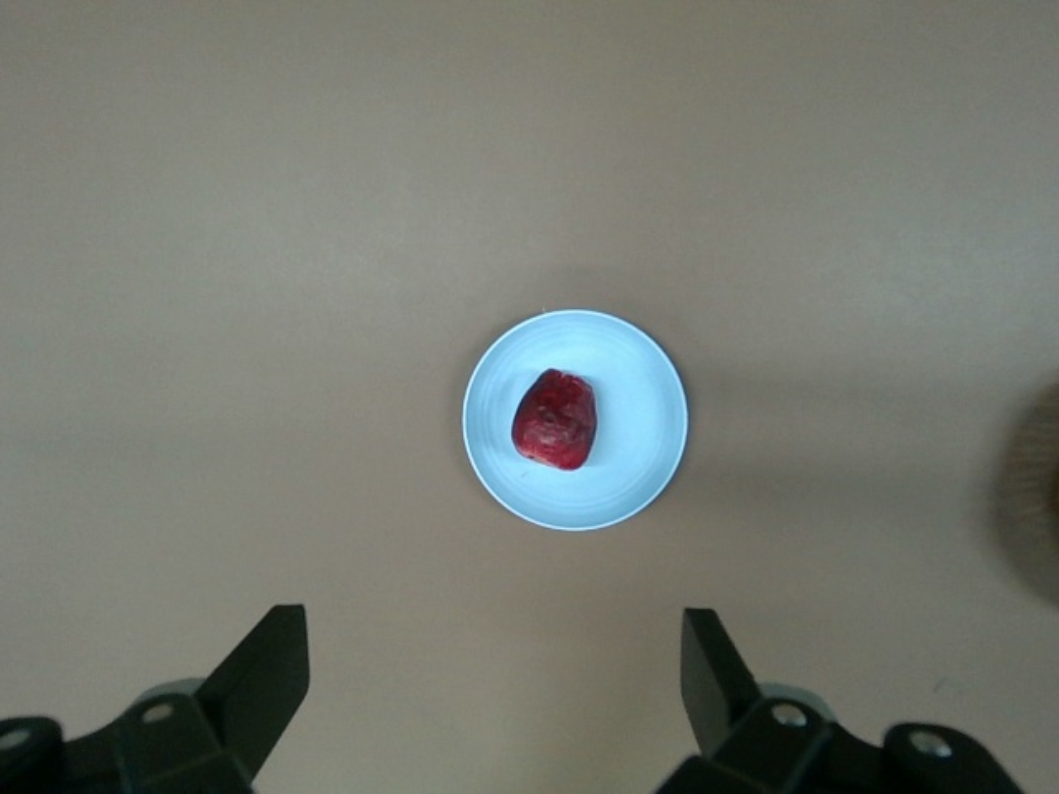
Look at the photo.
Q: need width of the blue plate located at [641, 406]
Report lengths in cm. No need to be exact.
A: 20 cm.
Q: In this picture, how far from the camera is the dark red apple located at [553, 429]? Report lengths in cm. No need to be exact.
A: 51 cm.
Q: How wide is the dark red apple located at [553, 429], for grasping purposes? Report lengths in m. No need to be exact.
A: 0.07 m.
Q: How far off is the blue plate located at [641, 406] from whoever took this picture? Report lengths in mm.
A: 579 mm.
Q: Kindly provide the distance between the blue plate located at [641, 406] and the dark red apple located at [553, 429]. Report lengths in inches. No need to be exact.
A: 4 in.
